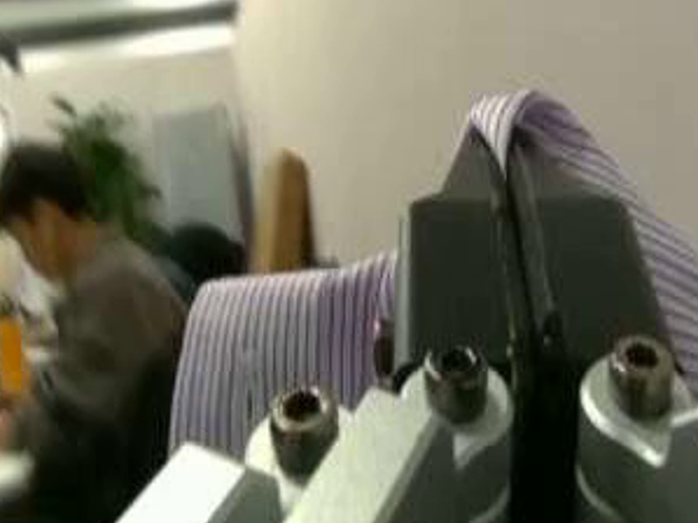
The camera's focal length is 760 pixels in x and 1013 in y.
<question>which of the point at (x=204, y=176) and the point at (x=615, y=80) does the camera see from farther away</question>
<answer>the point at (x=204, y=176)</answer>
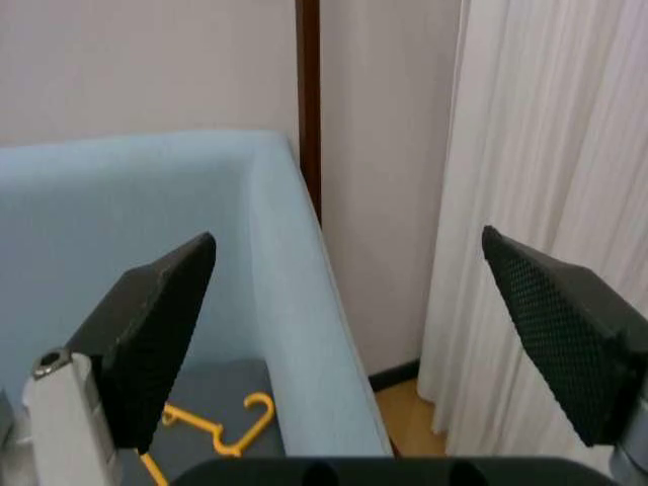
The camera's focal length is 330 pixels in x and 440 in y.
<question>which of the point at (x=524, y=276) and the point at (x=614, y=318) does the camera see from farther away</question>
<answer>the point at (x=524, y=276)</answer>
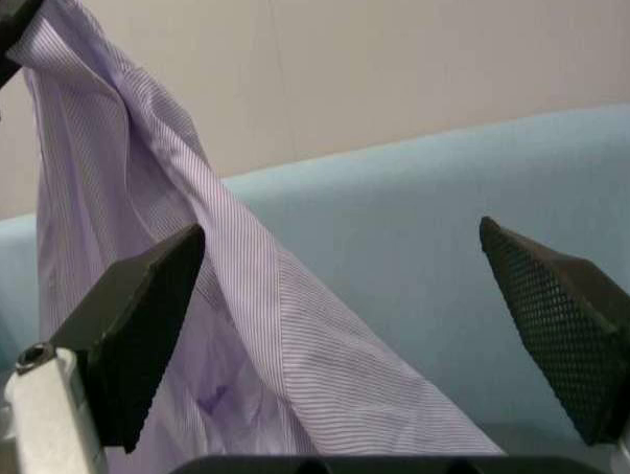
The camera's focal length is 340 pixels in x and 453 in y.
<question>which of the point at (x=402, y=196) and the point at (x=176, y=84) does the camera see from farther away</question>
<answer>the point at (x=176, y=84)</answer>
